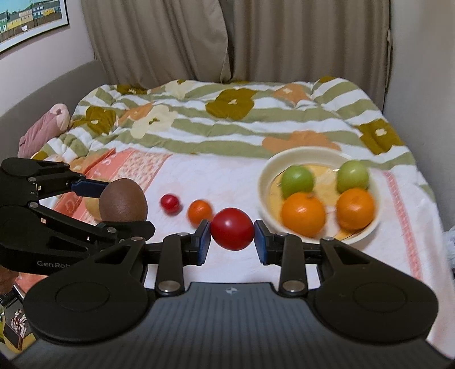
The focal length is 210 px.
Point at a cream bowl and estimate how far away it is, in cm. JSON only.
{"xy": [266, 181], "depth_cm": 33.5}
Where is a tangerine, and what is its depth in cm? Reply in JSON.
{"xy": [200, 211], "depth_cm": 29.0}
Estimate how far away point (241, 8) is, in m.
0.949
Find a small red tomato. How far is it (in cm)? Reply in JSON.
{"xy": [170, 203], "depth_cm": 31.9}
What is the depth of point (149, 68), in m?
1.404
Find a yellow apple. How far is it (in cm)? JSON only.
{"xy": [92, 204], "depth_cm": 29.6}
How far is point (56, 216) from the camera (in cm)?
10.4
